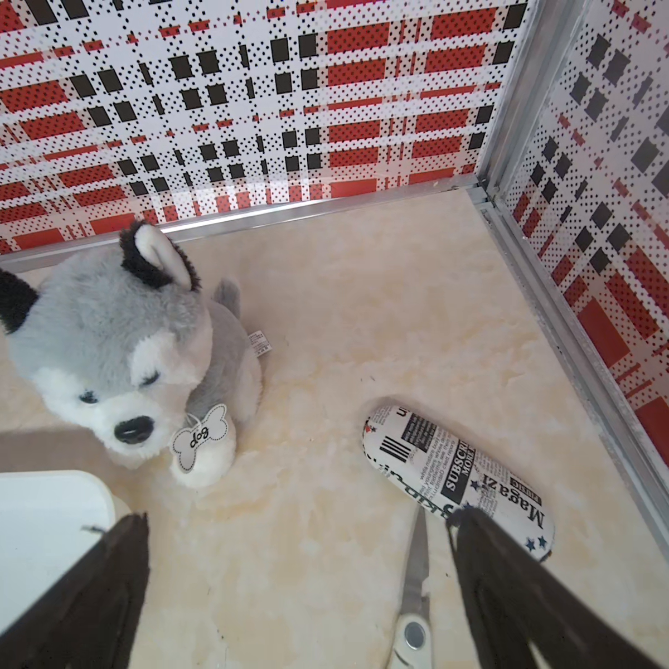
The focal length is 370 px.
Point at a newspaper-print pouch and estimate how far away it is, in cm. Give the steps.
Pixel: (453, 471)
Edges: (441, 517), (480, 449)
Size in the image = √((480 − 441)² + (517 − 449)²) = 78 px
Real size ≈ 6.6 cm
Distance from the camera = focal length × real size ÷ size in the image = 370 × 6.6 ÷ 78 = 31.3 cm
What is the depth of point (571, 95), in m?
0.419
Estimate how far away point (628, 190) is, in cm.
36.9
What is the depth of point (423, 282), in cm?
45.0
